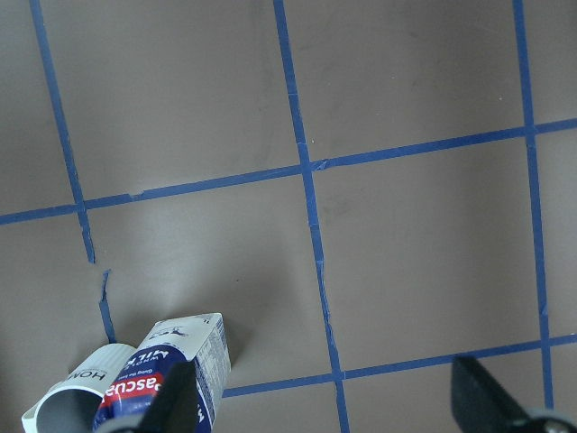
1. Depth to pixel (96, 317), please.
I'd estimate 18.4 inches.
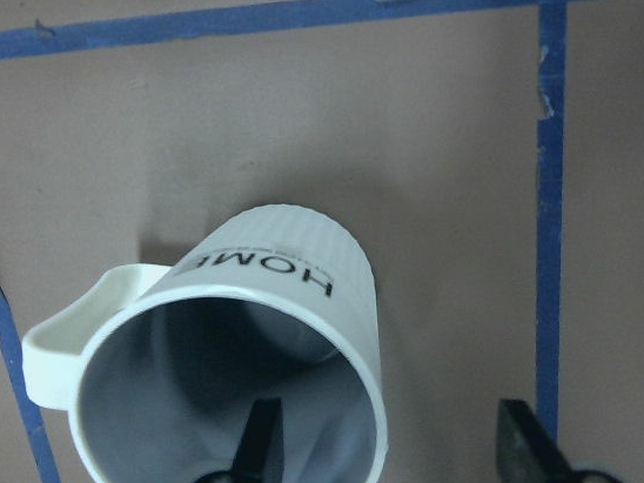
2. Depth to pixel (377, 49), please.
I'd estimate 7.9 inches.
